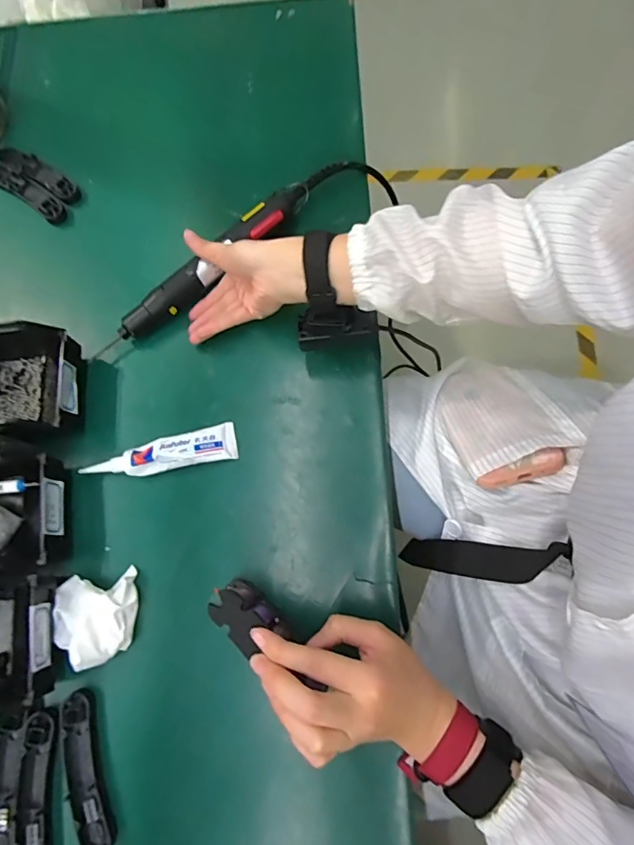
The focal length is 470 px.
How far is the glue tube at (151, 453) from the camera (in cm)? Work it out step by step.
Edge pixels: (78, 470), (236, 440)
Physical span across the view ≈ 15.9 cm
Span in the image = √((236 - 78)² + (470 - 440)²) = 161 px
Distance from the camera = focal length · physical span / span in the image = 470 · 15.9 / 161 = 46.4 cm
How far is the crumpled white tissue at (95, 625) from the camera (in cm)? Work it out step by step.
Edge pixels: (77, 575), (77, 672)
Physical span across the view ≈ 8.9 cm
Span in the image = 672 - 575 = 97 px
Distance from the camera = focal length · physical span / span in the image = 470 · 8.9 / 97 = 43.1 cm
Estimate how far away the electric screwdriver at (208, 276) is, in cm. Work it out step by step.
Edge pixels: (95, 359), (306, 188)
Physical span across the view ≈ 29.8 cm
Span in the image = √((306 - 95)² + (359 - 188)²) = 272 px
Distance from the camera = focal length · physical span / span in the image = 470 · 29.8 / 272 = 51.5 cm
